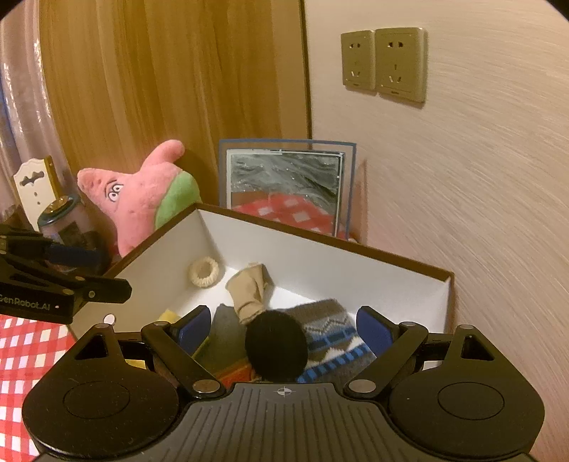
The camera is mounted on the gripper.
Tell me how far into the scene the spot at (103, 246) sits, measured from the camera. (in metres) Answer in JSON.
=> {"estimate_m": 0.426}
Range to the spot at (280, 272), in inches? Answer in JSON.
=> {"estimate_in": 13.7}
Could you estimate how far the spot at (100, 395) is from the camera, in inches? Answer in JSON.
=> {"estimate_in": 1.8}
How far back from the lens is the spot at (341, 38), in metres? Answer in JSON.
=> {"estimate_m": 0.291}
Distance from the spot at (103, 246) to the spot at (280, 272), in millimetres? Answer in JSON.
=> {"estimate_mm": 353}
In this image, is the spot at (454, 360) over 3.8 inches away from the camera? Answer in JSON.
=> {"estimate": false}
